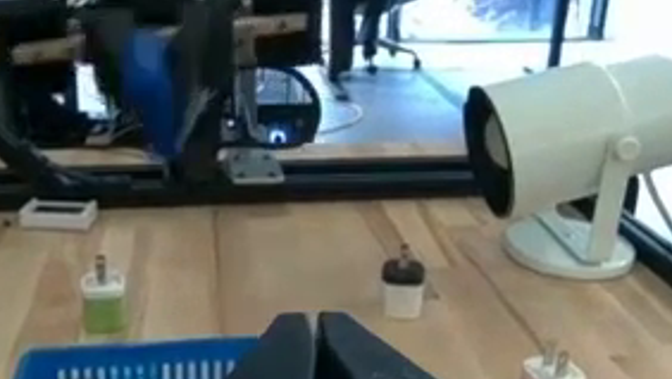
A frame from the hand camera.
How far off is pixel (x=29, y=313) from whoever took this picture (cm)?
54.0

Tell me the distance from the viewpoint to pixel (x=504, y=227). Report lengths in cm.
72.2

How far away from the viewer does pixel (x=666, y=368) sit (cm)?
52.2

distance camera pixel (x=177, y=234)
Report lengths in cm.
67.6

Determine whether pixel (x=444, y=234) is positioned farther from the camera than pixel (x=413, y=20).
No.

